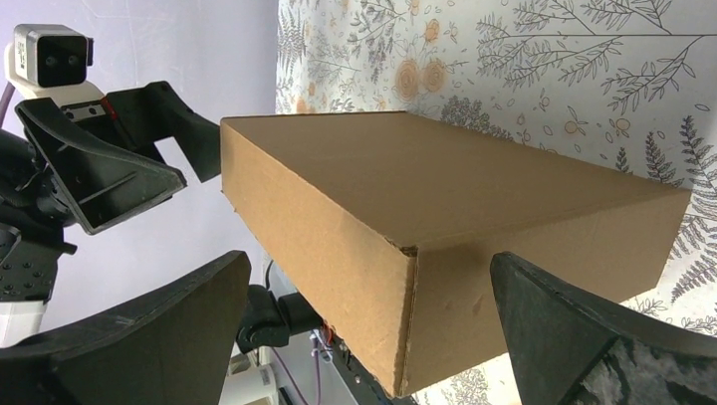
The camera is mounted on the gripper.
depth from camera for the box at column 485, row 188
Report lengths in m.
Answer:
Roughly 0.203 meters.
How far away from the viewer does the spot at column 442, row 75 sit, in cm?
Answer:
37.6 centimeters or so.
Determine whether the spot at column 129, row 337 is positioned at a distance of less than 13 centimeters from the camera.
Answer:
yep
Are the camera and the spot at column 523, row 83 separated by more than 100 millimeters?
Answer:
yep
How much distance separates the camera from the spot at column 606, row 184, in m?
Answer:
That's 0.223 meters.
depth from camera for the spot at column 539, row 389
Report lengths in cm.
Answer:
The spot at column 539, row 389 sits about 10.5 centimeters away.
